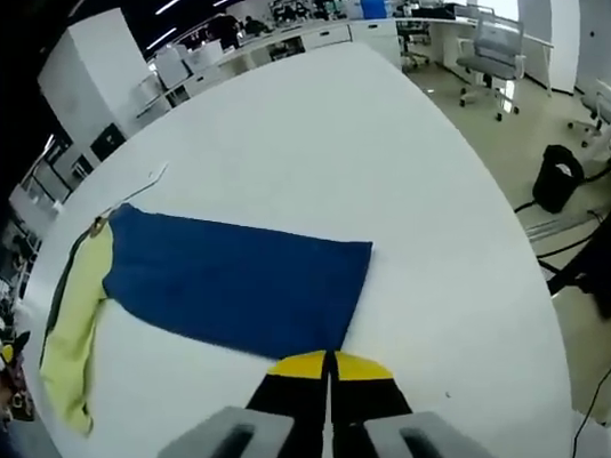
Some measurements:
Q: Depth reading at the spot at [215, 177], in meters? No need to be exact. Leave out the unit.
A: 0.28
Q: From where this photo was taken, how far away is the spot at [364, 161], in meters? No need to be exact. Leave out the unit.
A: 0.22
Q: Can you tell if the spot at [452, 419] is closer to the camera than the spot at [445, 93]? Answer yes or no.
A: yes
